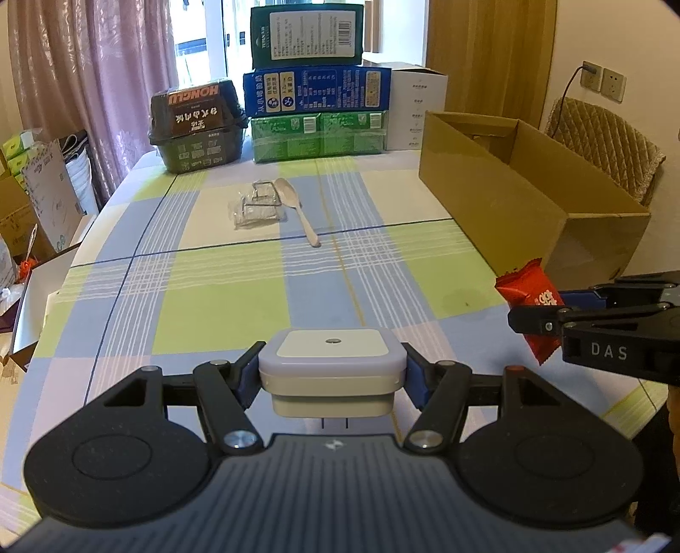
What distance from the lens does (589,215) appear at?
0.23m

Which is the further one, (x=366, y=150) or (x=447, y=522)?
(x=366, y=150)

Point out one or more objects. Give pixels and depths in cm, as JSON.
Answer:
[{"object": "stiff white plug-in light", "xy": [332, 370], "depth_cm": 11.4}, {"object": "table", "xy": [213, 298], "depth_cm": 33.2}]

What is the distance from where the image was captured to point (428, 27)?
60.3 cm

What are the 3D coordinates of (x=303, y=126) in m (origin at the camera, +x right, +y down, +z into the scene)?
(-0.058, -0.273, 0.552)

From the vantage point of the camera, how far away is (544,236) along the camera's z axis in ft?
0.85

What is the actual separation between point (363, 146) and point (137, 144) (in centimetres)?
134.3

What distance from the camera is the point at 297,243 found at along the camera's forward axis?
1.325 ft

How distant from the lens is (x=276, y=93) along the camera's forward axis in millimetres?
506

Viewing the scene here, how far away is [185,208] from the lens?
47.3 cm

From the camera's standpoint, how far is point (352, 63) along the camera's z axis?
19.30 inches

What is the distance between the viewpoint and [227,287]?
1.129 feet

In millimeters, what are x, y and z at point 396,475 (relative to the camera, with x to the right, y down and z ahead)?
(12, 38, 50)

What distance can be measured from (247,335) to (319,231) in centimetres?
18.5

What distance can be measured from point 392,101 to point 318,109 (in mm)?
152

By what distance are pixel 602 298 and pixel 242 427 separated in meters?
0.22

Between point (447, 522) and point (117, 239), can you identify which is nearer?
point (447, 522)

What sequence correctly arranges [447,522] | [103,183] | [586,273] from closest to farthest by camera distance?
[447,522]
[586,273]
[103,183]
